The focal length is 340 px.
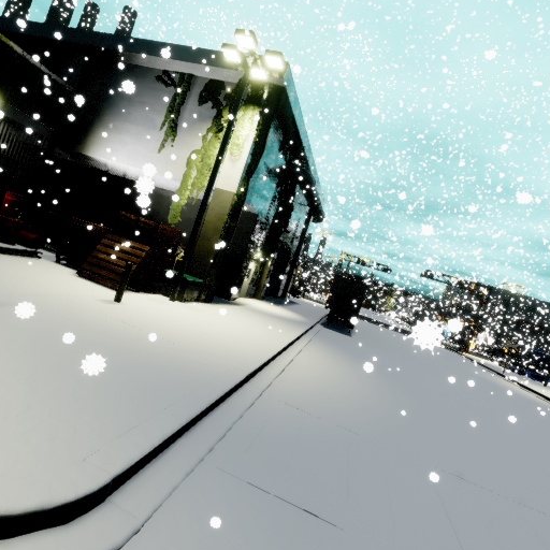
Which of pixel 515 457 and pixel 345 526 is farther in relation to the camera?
pixel 515 457

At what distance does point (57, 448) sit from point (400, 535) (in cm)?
384

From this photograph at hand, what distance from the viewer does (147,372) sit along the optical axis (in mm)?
5627

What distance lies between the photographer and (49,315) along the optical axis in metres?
6.78

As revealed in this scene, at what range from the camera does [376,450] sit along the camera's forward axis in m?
6.31

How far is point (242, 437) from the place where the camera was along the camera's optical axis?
5137 millimetres

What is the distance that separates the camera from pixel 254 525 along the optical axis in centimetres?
349

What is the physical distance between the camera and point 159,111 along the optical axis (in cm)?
1613

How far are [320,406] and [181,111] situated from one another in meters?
14.5

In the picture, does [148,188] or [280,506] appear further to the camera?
[280,506]

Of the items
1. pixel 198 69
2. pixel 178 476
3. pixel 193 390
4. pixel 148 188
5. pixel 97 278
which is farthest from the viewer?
pixel 198 69

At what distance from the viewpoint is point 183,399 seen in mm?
5031

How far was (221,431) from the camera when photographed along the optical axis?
4.95 m

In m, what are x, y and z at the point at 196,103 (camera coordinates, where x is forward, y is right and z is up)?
(15.75, -3.72, 8.08)

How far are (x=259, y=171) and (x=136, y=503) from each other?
16.5 metres

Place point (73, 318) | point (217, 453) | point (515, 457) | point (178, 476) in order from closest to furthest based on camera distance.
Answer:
1. point (178, 476)
2. point (217, 453)
3. point (73, 318)
4. point (515, 457)

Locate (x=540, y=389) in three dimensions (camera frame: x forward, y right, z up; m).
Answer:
(27.42, 20.50, -8.75)

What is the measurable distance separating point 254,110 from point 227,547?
584 inches

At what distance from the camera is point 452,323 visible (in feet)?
11.7

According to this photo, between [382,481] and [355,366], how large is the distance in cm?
821

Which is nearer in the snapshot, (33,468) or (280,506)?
(33,468)

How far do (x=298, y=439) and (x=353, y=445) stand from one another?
1208mm

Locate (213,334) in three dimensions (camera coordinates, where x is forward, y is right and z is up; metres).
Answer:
(9.71, -1.75, -1.65)
